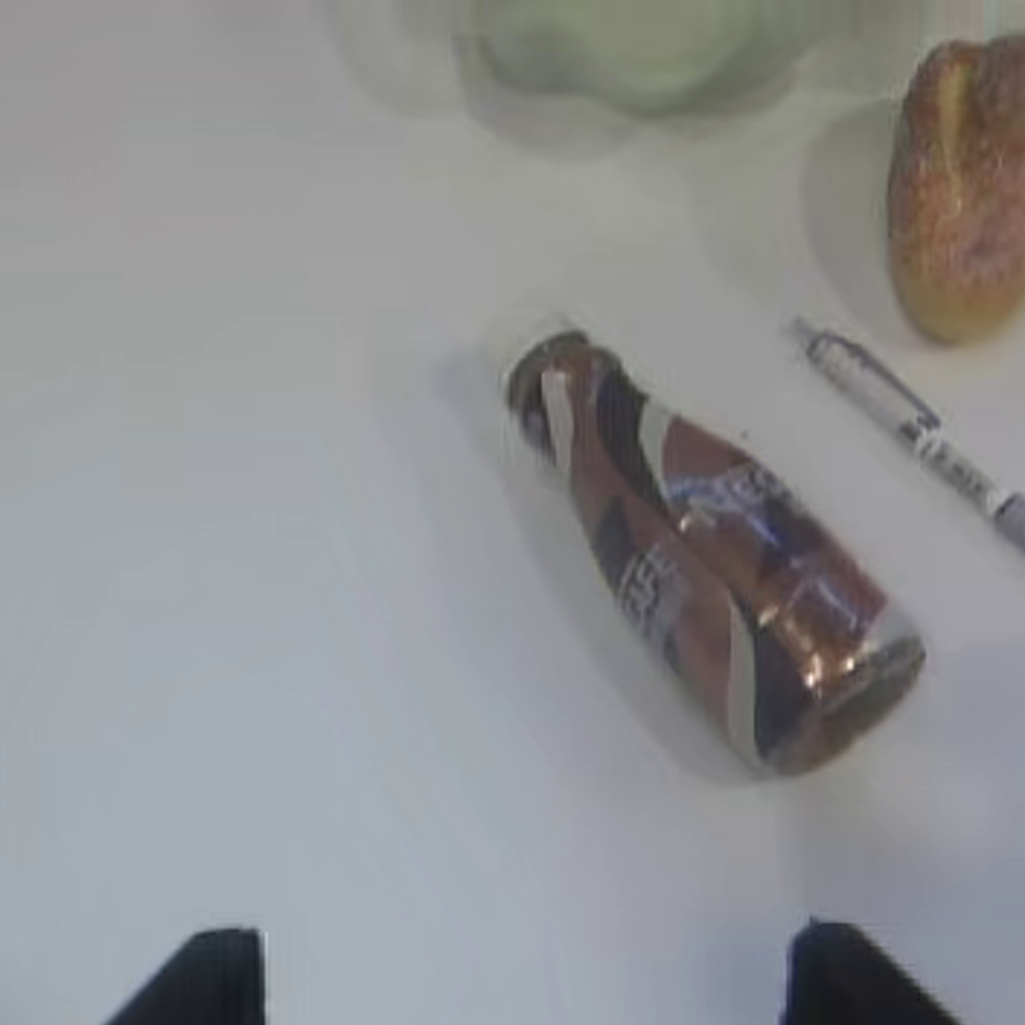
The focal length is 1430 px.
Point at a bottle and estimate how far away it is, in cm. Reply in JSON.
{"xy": [770, 624], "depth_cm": 37.6}
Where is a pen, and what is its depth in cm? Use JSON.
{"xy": [860, 377], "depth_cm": 46.7}
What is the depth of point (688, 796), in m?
0.414
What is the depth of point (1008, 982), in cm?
38.7
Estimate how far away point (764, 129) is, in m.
0.526
